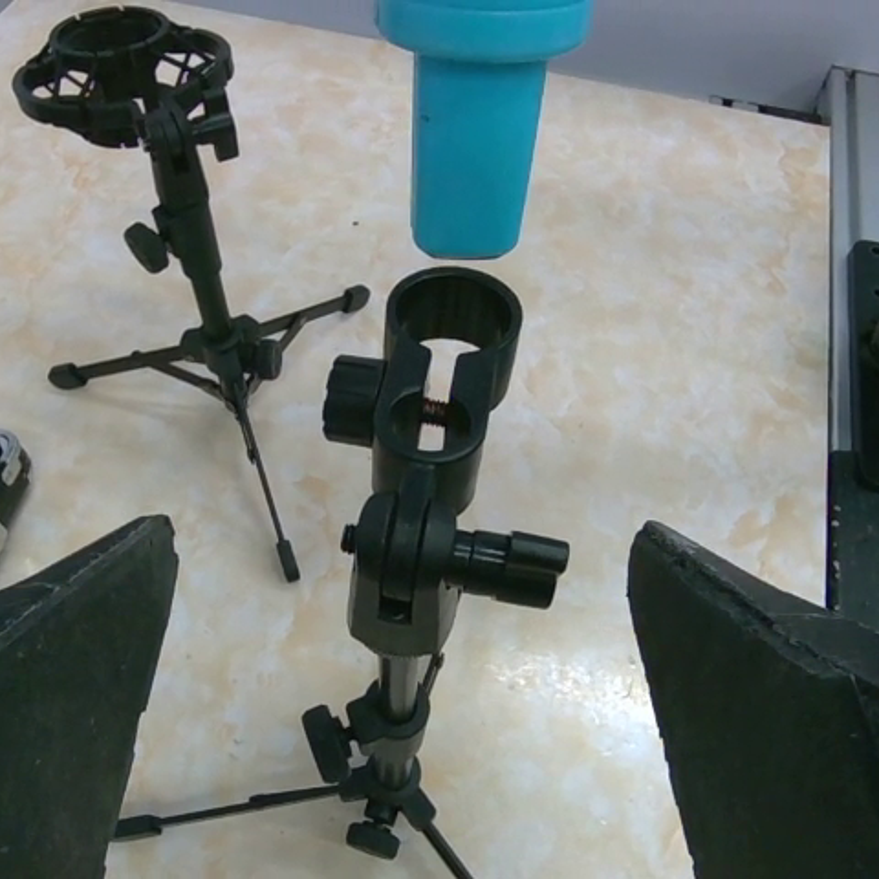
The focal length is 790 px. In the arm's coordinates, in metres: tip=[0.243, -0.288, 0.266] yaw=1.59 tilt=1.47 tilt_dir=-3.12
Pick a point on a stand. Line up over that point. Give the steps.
Stand: pixel (125, 81)
Spot straight below the gripper: (393, 542)
Offset right in the picture ≈ -0.119 m
Offset up in the picture ≈ 0.255 m
Picture right, in the arm's axes = (cos(yaw), sin(yaw)) = (cos(1.59), sin(1.59)) = (-0.019, 1.000)
Picture up, in the arm's axes = (-sin(yaw), cos(yaw)) = (-1.000, -0.019)
Move = offset right × picture right + offset up × picture up = -0.119 × (-0.019, 1.000) + 0.255 × (-1.000, -0.019) = (-0.253, -0.124) m
New position = tip + move = (0.243, -0.288) + (-0.253, -0.124) = (-0.010, -0.412) m
Length of the move = √((-0.253)² + (-0.124)²) = 0.282 m
Lined up already (within 0.02 m)? 0.282 ≥ 0.02, so no
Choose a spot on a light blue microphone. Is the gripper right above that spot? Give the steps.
Light blue microphone: pixel (480, 44)
Spot straight below the gripper: (393, 542)
Offset right in the picture ≈ 0.014 m
Offset up in the picture ≈ 0.038 m
Picture right, in the arm's axes = (cos(yaw), sin(yaw)) = (cos(1.59), sin(1.59)) = (-0.019, 1.000)
Picture up, in the arm's axes = (-sin(yaw), cos(yaw)) = (-1.000, -0.019)
Move = offset right × picture right + offset up × picture up = 0.014 × (-0.019, 1.000) + 0.038 × (-1.000, -0.019) = (-0.038, 0.013) m
New position = tip + move = (0.243, -0.288) + (-0.038, 0.013) = (0.205, -0.275) m
Length of the move = √((-0.038)² + 0.013²) = 0.040 m
Lined up (within 0.02 m)? 0.040 ≥ 0.02, so no
